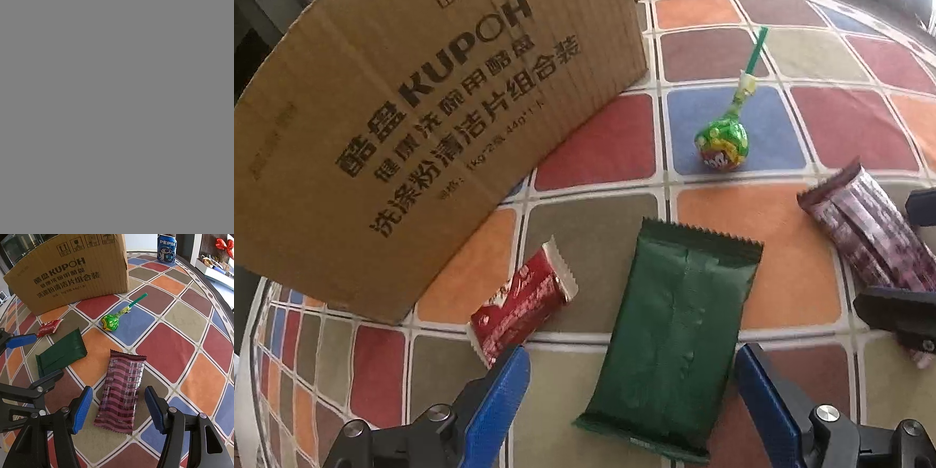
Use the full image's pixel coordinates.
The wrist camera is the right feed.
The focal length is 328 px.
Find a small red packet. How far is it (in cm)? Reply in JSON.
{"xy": [524, 302], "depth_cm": 12.8}
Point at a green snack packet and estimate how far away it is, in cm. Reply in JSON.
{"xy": [674, 336], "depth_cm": 11.7}
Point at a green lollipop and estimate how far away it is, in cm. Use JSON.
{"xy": [724, 142], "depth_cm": 13.1}
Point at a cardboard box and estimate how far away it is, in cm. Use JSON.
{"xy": [423, 80], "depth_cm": 9.3}
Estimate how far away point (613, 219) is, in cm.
15.3
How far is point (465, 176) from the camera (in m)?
0.14
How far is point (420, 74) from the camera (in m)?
0.09
